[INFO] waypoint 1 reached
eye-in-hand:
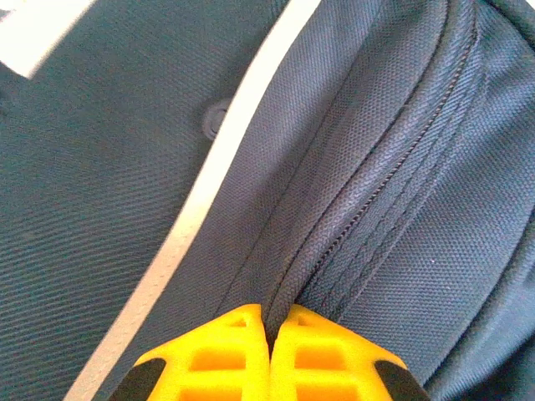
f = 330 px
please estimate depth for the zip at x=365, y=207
8.5 cm
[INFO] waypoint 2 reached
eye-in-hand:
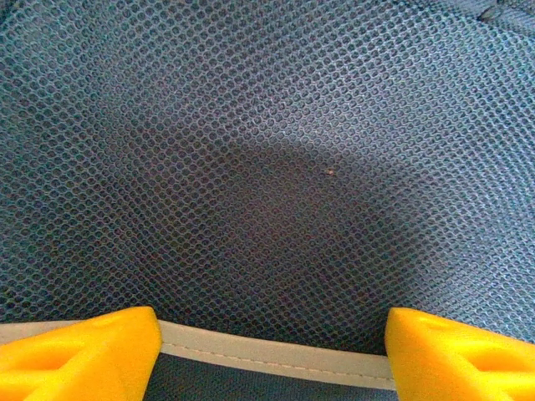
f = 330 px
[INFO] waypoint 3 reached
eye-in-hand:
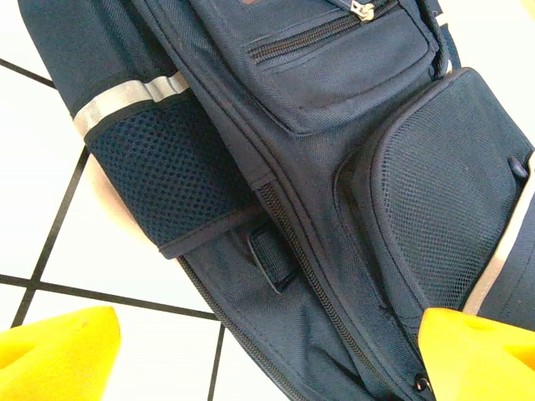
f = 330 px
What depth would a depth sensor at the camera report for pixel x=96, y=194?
17.3 cm
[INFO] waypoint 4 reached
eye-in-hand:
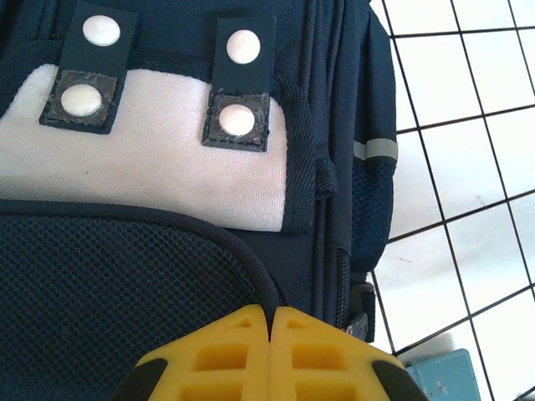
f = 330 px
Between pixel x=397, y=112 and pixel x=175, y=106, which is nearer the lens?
pixel x=175, y=106
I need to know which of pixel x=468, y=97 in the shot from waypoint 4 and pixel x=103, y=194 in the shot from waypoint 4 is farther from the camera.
pixel x=468, y=97 in the shot from waypoint 4
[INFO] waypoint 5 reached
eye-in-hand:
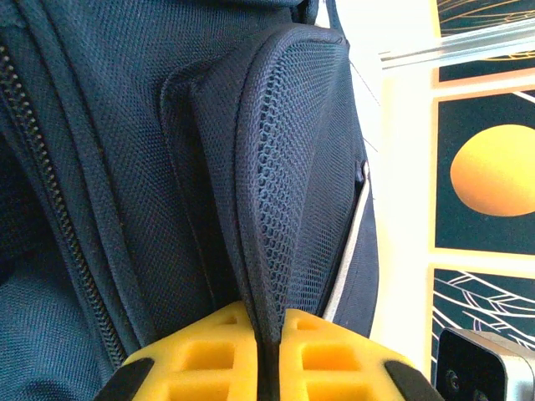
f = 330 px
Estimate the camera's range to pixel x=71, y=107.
7.2 cm
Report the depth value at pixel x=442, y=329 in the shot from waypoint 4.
32.2 cm
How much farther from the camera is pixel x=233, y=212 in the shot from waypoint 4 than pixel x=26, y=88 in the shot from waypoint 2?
3.1 cm
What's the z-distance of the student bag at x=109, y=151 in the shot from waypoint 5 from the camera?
7.7 cm
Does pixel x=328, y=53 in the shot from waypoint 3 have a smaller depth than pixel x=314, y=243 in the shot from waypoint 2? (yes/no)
no
